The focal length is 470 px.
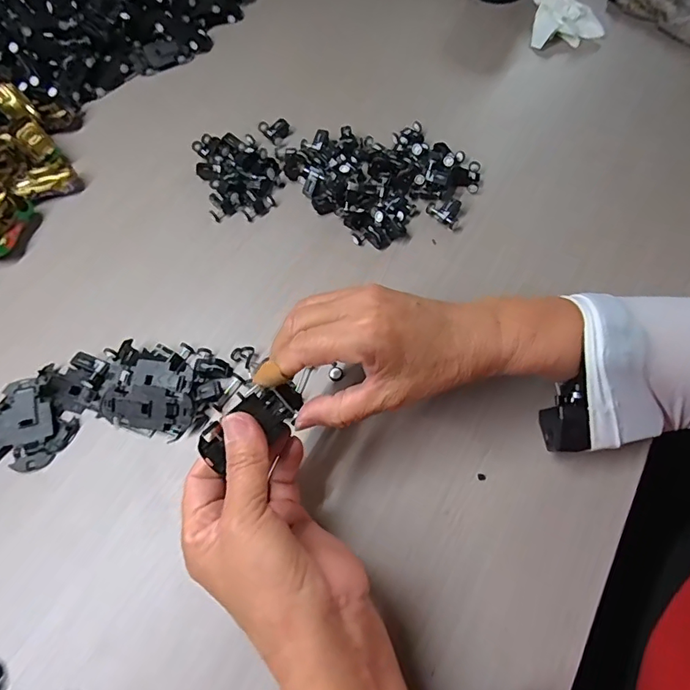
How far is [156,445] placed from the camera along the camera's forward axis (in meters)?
0.350

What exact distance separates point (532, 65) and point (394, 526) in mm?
535

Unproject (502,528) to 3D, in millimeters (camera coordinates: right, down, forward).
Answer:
(104, 120, 303)

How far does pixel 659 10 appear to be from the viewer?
20.48 inches

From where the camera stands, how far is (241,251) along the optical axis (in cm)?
43.4

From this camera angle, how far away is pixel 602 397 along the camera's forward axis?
0.279 m

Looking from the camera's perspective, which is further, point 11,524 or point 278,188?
point 278,188

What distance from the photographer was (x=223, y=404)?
364mm

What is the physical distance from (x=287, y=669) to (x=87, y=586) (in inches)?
6.65

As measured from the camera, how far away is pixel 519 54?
0.536m

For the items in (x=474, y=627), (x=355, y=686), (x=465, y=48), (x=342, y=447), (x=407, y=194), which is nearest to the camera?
(x=355, y=686)

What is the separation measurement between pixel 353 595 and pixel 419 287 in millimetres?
258

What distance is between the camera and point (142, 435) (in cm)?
35.4

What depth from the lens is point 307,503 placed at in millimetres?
317

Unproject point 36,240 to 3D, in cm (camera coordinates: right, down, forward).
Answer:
(-27.8, -9.5, 44.9)

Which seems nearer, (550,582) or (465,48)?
(550,582)

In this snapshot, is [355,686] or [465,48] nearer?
[355,686]

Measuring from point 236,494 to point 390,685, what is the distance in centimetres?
11.7

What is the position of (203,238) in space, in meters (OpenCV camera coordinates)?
(-0.126, -0.096, 0.437)

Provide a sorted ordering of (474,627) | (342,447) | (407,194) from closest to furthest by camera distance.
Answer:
(474,627)
(342,447)
(407,194)

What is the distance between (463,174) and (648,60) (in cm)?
29.5

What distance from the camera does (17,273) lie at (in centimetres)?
43.7

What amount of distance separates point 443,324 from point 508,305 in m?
0.052
